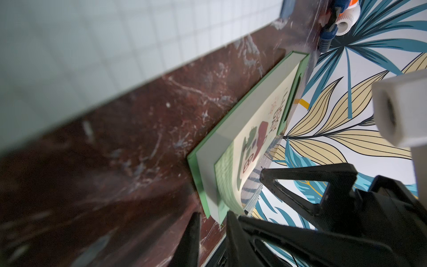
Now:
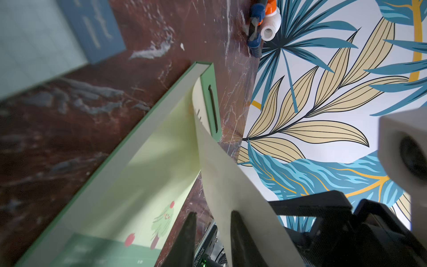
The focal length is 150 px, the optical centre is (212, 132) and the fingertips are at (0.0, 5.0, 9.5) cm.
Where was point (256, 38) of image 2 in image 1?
[333, 30]
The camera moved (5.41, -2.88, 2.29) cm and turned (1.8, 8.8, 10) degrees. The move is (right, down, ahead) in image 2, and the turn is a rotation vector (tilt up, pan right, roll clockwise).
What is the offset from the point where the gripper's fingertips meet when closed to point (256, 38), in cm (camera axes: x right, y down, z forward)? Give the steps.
Match in image 1: (333, 30)
Lens distortion: small
With the camera's turn undone = (333, 30) rotated by (-1.8, -8.8, -10) degrees = (281, 30)
Disparity in x = 281 - 256 = 25 px
Pixels from centre = 281 - 212 = 69 px
Depth = (focal length × move right - pixels from centre × move ahead) / disparity = (150 × 5.41 - 69 × 2.29) / 25 = (811.5 - 158.01) / 25 = 653.49 / 25 = 26.1 cm
Right of the camera ≈ 7.7 cm
Down from the camera ≈ -15.4 cm
Offset = (right, down, depth) - fingertips = (7.7, -15.4, 26.1) - (0.0, 5.0, 9.5) = (7.7, -20.4, 16.6) cm
Would the fingertips close on that exact spot? no
